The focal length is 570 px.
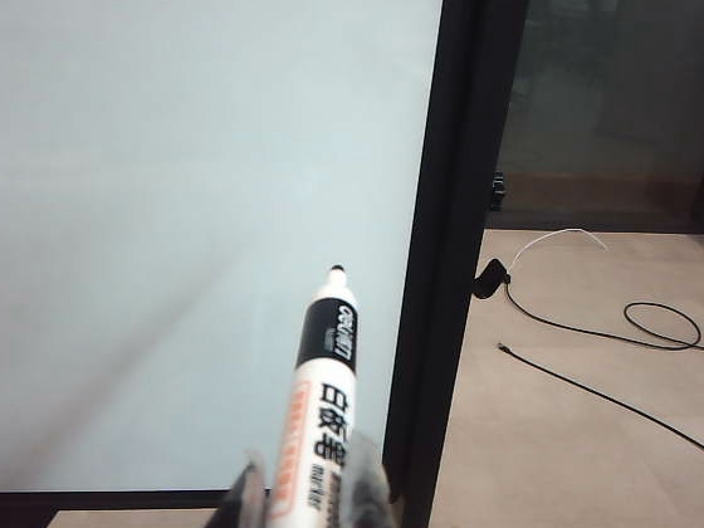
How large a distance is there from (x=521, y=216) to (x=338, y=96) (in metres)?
2.57

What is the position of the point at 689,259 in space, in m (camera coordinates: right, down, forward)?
(1.533, -0.020, 2.591)

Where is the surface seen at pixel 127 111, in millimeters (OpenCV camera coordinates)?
(-108, -74, 277)

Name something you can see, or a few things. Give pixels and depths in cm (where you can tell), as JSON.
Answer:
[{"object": "whiteboard", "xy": [190, 203], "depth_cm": 30.0}, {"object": "pen", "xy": [317, 410]}]

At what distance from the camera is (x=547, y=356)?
6.001ft

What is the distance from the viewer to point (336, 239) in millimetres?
317

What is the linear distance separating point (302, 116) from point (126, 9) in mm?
91

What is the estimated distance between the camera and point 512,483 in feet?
4.40

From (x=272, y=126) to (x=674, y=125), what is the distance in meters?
2.83

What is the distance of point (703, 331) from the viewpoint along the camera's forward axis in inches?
78.88

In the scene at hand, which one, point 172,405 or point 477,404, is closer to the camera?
point 172,405

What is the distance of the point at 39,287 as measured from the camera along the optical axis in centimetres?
31.5

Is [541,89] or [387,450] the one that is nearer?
[387,450]

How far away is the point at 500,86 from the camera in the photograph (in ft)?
0.88

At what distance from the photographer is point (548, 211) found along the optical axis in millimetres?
2716

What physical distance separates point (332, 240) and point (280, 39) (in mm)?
107

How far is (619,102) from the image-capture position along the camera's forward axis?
252.2cm
